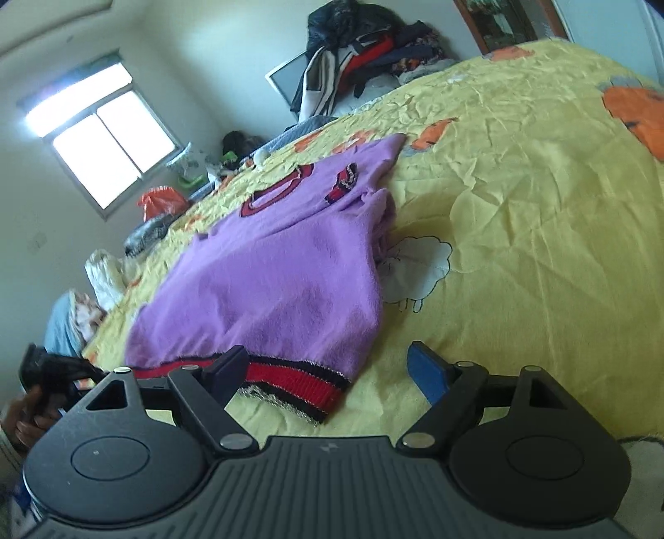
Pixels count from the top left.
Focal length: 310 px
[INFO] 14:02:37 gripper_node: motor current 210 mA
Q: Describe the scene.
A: A garment is spread out on a large bed in a bright room, with a black gripper in the foreground. Clothes are piled up at the back, and bags and other items sit along the far side near a window. Part of a person's hand is visible at the left edge, by another dark device.
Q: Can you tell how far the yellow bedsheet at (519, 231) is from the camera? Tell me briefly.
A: 160 millimetres from the camera.
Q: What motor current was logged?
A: 210 mA
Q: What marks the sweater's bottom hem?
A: Red and black bands
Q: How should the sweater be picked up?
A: Pinch a fold of the fabric gently and lift slowly, without catching the sheet underneath.
